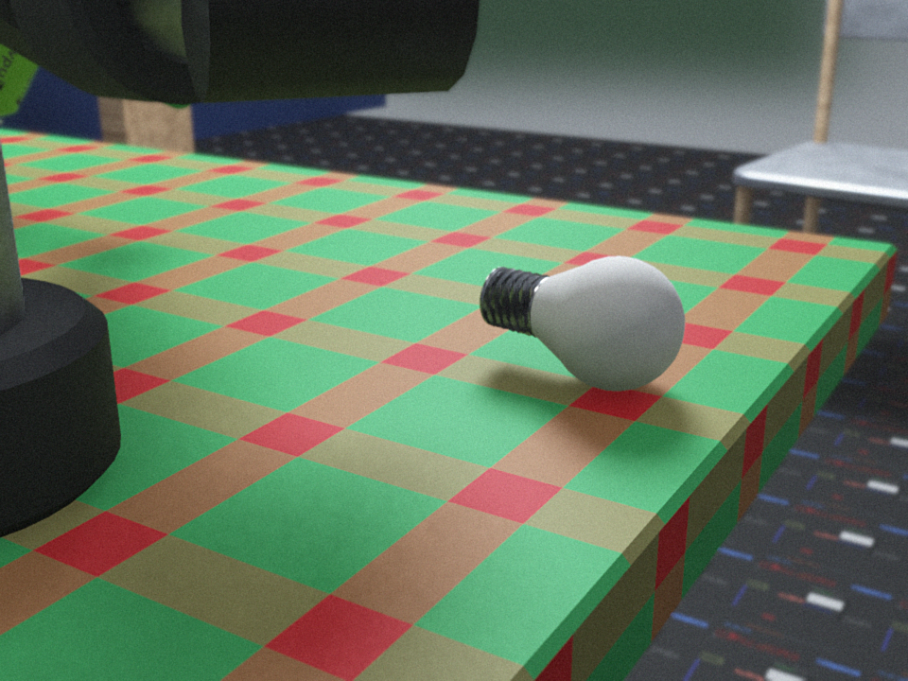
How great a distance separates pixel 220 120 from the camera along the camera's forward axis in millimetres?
5098

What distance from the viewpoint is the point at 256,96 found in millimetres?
257

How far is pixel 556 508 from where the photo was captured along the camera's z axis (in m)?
0.218

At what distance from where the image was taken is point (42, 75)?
4327 millimetres

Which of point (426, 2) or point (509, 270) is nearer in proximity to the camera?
point (426, 2)

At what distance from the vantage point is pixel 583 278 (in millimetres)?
263

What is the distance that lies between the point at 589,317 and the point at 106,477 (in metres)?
0.115

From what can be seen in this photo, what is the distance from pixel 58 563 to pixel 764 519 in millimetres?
1627

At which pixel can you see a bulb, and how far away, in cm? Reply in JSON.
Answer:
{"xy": [593, 318], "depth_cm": 25.7}

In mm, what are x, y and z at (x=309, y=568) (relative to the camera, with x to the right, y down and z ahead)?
(-26, 42, 197)

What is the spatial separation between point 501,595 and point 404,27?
0.131m

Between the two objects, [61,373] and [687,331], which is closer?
[61,373]

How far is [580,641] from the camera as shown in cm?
18.5

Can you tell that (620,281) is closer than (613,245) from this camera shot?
Yes

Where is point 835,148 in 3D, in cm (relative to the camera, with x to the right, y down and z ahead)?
(78.1, -39.2, 220.5)

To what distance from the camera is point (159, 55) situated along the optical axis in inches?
12.29

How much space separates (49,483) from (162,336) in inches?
4.30

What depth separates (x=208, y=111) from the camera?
197.97 inches
